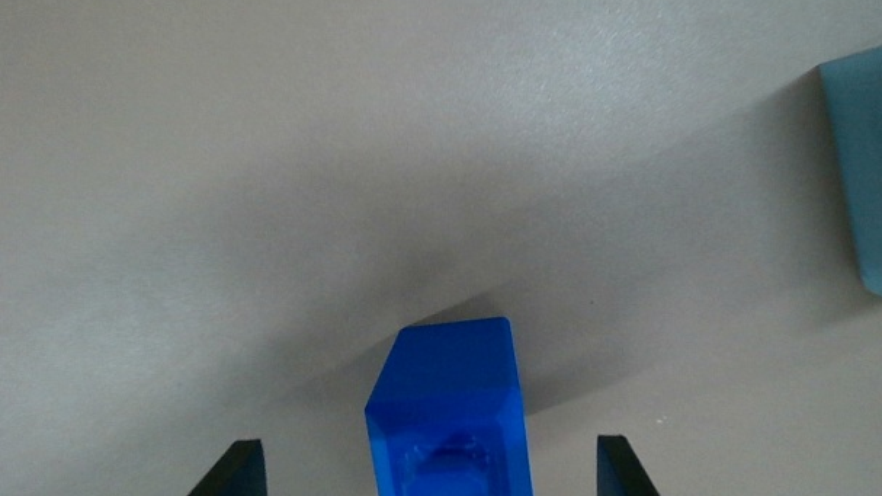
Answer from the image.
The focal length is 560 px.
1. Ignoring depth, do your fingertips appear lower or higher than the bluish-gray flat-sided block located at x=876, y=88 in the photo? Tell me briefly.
In the photo, the fingertips appear lower than the bluish-gray flat-sided block located at x=876, y=88.
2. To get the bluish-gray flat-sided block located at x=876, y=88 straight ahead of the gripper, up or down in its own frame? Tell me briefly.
Go up.
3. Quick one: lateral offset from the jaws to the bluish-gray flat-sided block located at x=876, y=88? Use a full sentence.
Relative to the jaws, the side-to-side position of the bluish-gray flat-sided block located at x=876, y=88 is 14.2 cm to the right.
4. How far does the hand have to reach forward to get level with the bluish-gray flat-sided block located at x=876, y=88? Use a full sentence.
In the gripper's forward direction, the gap from the tips to the bluish-gray flat-sided block located at x=876, y=88 measures 3.9 cm.
